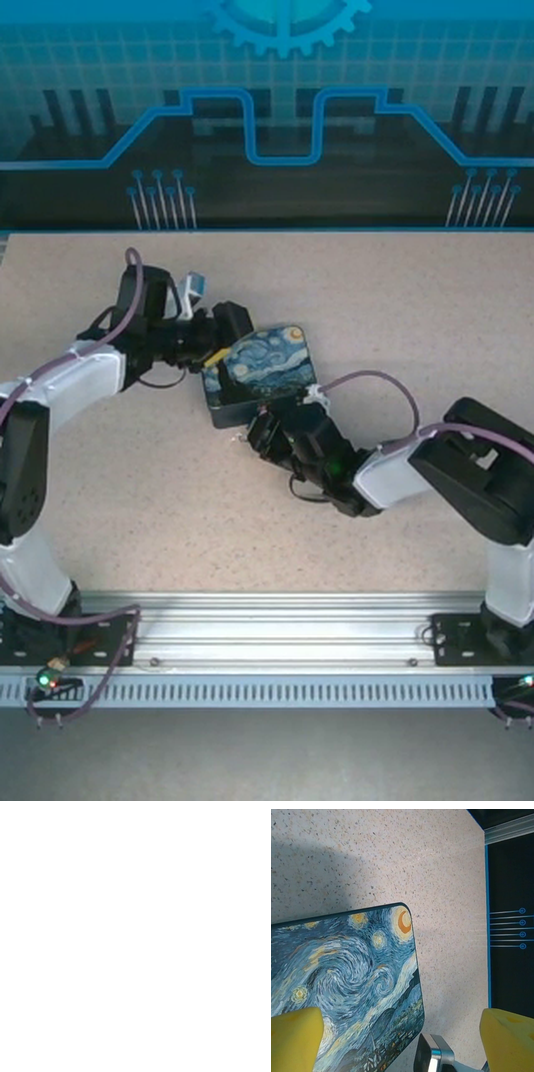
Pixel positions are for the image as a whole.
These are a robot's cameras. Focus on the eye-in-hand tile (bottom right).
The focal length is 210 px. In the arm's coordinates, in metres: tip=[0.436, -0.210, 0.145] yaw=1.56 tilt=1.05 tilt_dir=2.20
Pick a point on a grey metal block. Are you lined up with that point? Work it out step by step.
Grey metal block: at (433, 1057)
Spot straight below the gripper: (325, 1001)
Error right in the image ≈ 0.095 m
Error up in the image ≈ -0.061 m
Image right, in the arm's axes = (cos(yaw), sin(yaw)) = (cos(1.56), sin(1.56)) = (0.011, 1.000)
Image up, in the arm's axes = (-sin(yaw), cos(yaw)) = (-1.000, 0.011)
Move = error right × image right + error up × image up = 0.095 × (0.011, 1.000) + (-0.061) × (-1.000, 0.011) = (0.062, 0.094) m
Goal = tip + move = (0.436, -0.210) + (0.062, 0.094) = (0.498, -0.116) m
Length of the move = √(0.062² + 0.094²) = 0.113 m
Lined up (within 0.02 m)? 0.113 ≥ 0.02, so no
